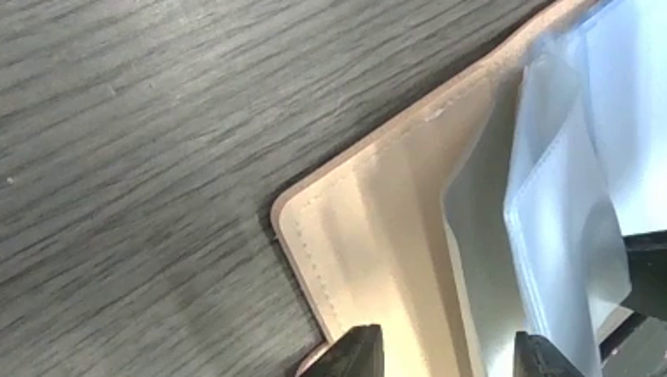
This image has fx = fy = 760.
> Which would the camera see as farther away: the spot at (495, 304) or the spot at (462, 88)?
the spot at (495, 304)
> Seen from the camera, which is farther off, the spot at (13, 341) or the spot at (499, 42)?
the spot at (499, 42)
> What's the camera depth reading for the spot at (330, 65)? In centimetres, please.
14.7 centimeters
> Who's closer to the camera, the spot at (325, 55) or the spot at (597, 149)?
the spot at (325, 55)
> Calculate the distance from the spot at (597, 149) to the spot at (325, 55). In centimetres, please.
9.2 centimeters
